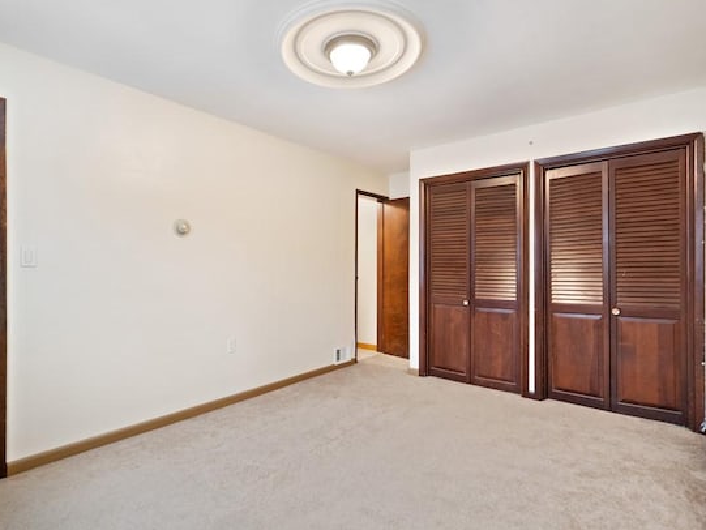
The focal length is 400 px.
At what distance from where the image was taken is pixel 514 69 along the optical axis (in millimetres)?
2498

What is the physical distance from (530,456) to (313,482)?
131 centimetres

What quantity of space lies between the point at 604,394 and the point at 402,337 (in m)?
2.22

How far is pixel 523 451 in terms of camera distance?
247 cm

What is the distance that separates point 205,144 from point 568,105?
280cm

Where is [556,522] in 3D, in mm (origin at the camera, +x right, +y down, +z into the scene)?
(887, 1131, 1781)

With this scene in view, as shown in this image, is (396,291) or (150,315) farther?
(396,291)

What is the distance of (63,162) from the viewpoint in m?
2.27

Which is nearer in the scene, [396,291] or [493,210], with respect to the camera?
[493,210]

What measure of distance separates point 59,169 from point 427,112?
101 inches

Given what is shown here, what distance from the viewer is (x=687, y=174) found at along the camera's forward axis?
114 inches

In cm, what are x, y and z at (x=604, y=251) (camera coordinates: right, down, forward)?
(195, -11, 320)

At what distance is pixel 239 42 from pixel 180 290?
173 centimetres

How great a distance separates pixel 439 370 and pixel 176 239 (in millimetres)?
2793

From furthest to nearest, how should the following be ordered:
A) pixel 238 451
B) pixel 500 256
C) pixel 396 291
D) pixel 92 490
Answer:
pixel 396 291 > pixel 500 256 > pixel 238 451 > pixel 92 490

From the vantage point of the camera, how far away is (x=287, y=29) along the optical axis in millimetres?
1960

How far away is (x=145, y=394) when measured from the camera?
2.66m

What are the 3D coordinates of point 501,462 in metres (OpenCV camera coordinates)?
(0.85, 1.14, 2.32)

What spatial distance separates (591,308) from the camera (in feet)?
10.7

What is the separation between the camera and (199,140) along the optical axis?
3019 millimetres

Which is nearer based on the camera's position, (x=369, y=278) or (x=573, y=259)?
(x=573, y=259)

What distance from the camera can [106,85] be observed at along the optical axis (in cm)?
247

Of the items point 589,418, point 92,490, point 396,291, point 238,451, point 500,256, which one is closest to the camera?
point 92,490
